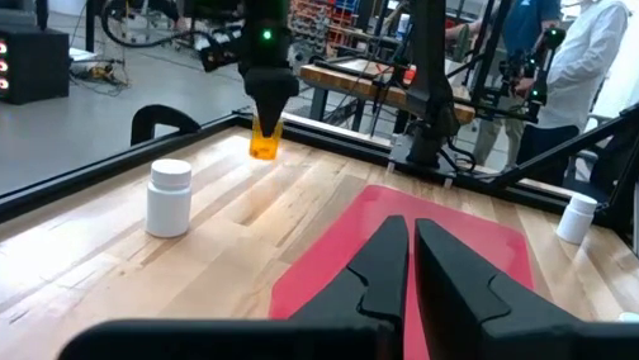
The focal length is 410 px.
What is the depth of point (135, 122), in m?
0.64
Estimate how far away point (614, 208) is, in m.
0.71
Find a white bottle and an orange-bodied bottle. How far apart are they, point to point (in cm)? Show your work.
White bottle: pixel (169, 184), depth ≈ 39.0 cm
Orange-bodied bottle: pixel (263, 143), depth ≈ 58.1 cm
Offset in the image plane ≈ 6.3 cm
Depth offset = 58.1 − 39.0 = 19.1 cm
Total distance = √(offset in the image plane² + depth offset²) = √(6.3² + 19.1²) = 20.1 cm
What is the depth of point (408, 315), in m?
0.38
